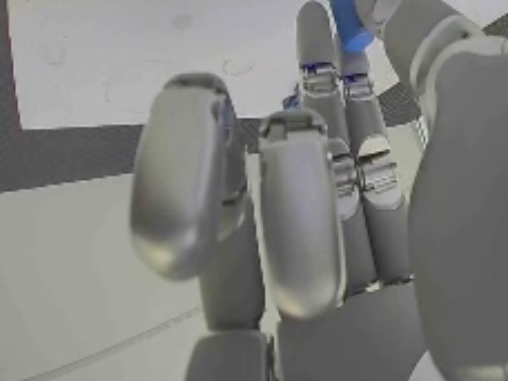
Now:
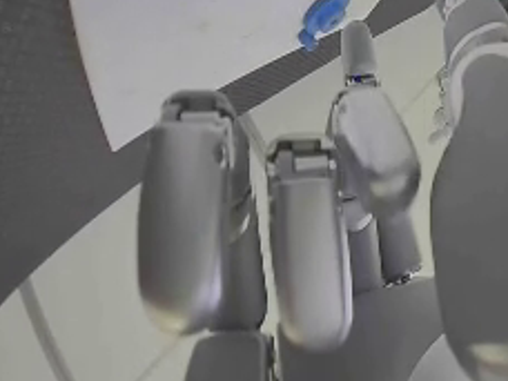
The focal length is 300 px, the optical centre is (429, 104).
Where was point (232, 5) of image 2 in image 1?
[229, 22]
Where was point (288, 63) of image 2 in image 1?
[259, 130]
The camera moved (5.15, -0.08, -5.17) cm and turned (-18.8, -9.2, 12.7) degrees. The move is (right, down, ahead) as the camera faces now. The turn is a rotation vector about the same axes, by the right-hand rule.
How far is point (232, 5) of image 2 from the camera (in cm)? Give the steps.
In image 1: (229, 22)
Lens distortion: too large to triangulate
Estimated depth ≈ 20.0 cm
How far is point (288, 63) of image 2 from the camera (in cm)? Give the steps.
In image 1: (259, 130)
Lens distortion: too large to triangulate
Estimated depth ≈ 40.7 cm
